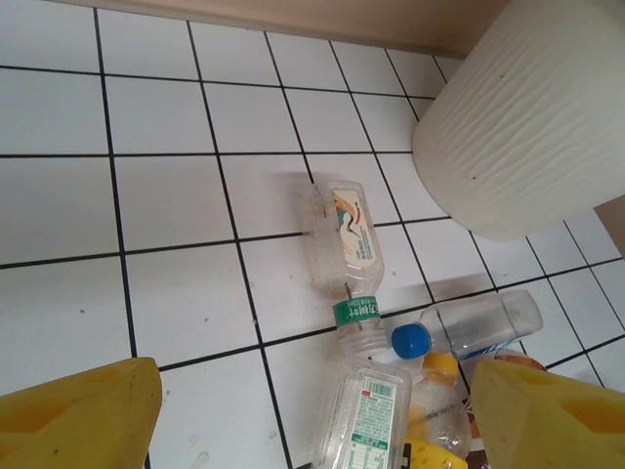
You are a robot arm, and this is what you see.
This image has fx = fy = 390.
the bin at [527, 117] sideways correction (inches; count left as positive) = -8.1
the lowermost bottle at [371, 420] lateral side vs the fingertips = right
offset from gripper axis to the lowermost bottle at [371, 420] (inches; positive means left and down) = [-1.6, 6.6]
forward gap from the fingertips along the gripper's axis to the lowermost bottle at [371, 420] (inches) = 4.7
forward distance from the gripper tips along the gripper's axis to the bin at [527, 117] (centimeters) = 31.2
